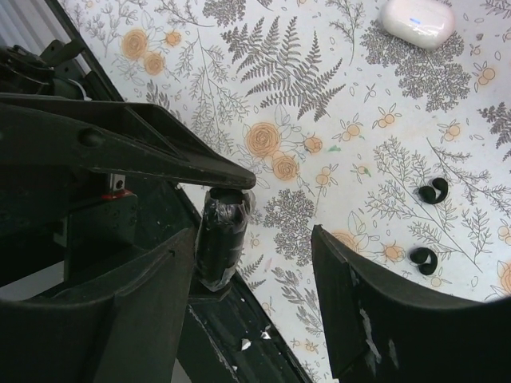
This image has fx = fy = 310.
Which direction, left or right, aligns the end effector with the white charging case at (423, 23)?
Answer:
right
Is the gripper currently to the right of the small dark rounded earbud at (426, 191), so that it must move left? True or false?
Answer:
false
Given the gripper's current pointing direction, how far ahead of the fingertips is the white charging case? A rough figure will do.
Answer:
approximately 228mm
How far ahead of the fingertips is the small dark rounded earbud at (426, 191), measured along the gripper's pointing direction? A rough figure will do.
Answer:
approximately 114mm
